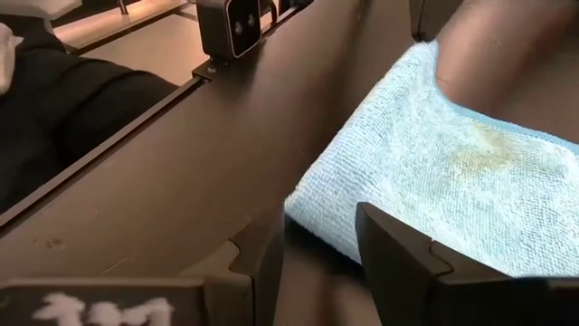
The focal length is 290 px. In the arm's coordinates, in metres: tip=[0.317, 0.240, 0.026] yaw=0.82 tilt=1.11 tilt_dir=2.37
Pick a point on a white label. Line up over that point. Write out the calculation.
White label: at (63, 309)
Going straight down, the gripper lands at: (308, 258)
Gap right in the picture ≈ -0.041 m
Gap up in the picture ≈ -0.050 m
Picture right, in the arm's axes = (cos(yaw), sin(yaw)) = (cos(0.82), sin(0.82)) = (0.682, 0.731)
Picture up, in the arm's axes = (-sin(yaw), cos(yaw)) = (-0.731, 0.682)
Move = gap right * picture right + gap up * picture up = -0.041 * (0.682, 0.731) + (-0.050) * (-0.731, 0.682) = (0.009, -0.064) m
New position = tip + move = (0.317, 0.240) + (0.009, -0.064) = (0.326, 0.176) m
Distance to move = sqrt(0.009^2 + (-0.064)^2) = 0.065 m
Lined up before the move (within 0.02 m)? 0.065 >= 0.02, so no
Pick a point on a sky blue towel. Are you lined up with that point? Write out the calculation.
Sky blue towel: at (471, 176)
Going straight down, the gripper lands at: (308, 258)
Gap right in the picture ≈ 0.097 m
Gap up in the picture ≈ 0.051 m
Picture right, in the arm's axes = (cos(yaw), sin(yaw)) = (cos(0.82), sin(0.82)) = (0.682, 0.731)
Picture up, in the arm's axes = (-sin(yaw), cos(yaw)) = (-0.731, 0.682)
Move = gap right * picture right + gap up * picture up = 0.097 * (0.682, 0.731) + 0.051 * (-0.731, 0.682) = (0.029, 0.106) m
New position = tip + move = (0.317, 0.240) + (0.029, 0.106) = (0.346, 0.346) m
Distance to move = sqrt(0.029^2 + 0.106^2) = 0.110 m
Lined up (within 0.02 m)? 0.110 >= 0.02, so no
